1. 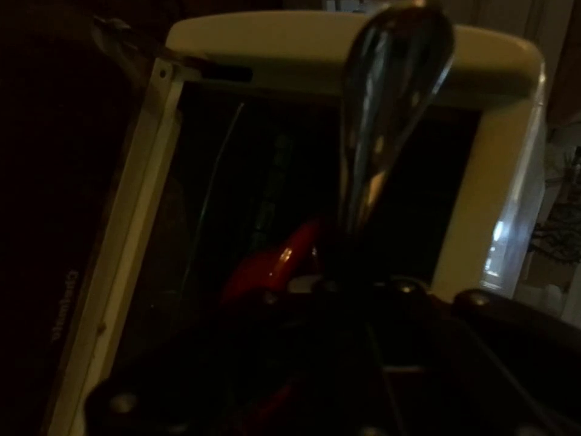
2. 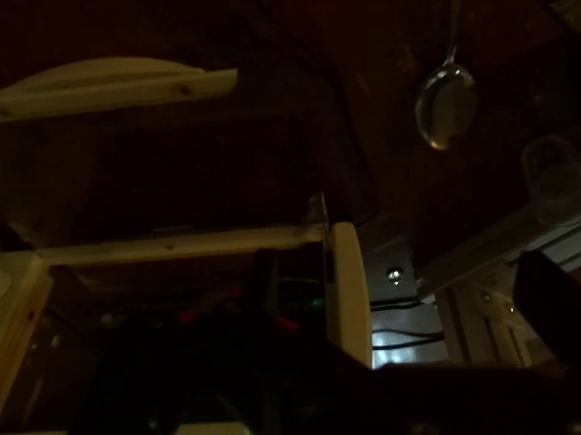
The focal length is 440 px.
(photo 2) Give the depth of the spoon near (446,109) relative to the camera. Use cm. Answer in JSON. {"answer_cm": 32.7}
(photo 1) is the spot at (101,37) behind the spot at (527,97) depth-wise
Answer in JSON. {"answer": true}
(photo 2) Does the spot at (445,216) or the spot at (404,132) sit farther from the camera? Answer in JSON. {"answer": "spot at (445,216)"}
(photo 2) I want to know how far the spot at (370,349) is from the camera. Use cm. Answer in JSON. {"answer_cm": 32.5}
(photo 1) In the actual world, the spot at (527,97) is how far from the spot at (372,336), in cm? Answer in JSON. {"answer_cm": 11.1}
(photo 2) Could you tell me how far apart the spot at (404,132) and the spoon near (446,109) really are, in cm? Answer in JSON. {"answer_cm": 3.6}
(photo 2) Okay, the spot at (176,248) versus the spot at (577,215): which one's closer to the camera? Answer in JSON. {"answer": "spot at (577,215)"}
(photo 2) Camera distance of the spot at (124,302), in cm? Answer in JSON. {"answer_cm": 49.6}
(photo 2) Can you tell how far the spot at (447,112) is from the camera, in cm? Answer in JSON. {"answer_cm": 33.0}
